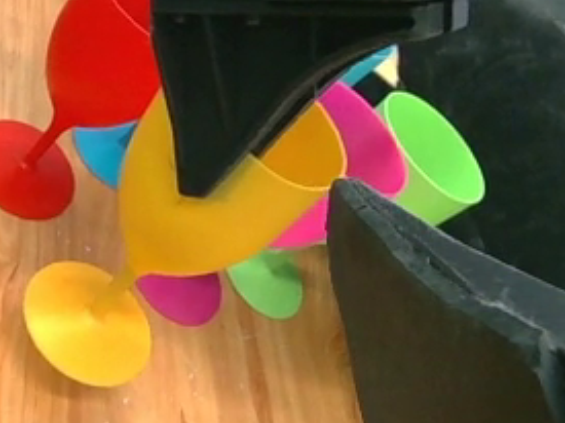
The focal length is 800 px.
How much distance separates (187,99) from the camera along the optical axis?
0.980 feet

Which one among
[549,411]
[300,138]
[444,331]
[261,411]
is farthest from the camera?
[261,411]

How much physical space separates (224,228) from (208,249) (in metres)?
0.017

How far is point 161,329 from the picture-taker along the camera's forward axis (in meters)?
0.509

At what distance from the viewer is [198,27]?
0.282 metres

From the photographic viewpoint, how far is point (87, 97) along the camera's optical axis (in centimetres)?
40.6

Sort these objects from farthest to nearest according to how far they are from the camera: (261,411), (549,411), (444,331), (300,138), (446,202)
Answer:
(261,411)
(446,202)
(300,138)
(444,331)
(549,411)

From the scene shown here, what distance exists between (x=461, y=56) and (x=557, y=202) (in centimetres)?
14.1

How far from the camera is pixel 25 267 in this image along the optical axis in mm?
458

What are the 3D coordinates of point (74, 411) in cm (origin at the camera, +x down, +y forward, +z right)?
(10.7, 43.5, -11.2)

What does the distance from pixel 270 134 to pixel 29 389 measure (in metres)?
0.213

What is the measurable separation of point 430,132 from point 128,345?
24.6 cm

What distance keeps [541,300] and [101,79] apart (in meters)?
0.329

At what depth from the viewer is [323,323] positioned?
62.6 cm

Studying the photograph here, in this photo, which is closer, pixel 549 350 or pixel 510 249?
pixel 549 350

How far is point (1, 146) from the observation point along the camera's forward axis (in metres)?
0.487

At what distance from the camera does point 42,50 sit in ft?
1.853

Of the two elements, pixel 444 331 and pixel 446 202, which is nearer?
pixel 444 331

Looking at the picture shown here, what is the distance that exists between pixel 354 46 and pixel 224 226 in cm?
11.2

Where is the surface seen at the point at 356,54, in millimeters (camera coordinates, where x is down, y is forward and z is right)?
(-50, 258, 23)

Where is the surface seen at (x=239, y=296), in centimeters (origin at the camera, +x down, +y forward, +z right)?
(5.9, 57.5, -3.2)

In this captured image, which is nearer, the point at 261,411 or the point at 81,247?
the point at 81,247

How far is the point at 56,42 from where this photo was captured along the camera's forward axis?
40.3 centimetres
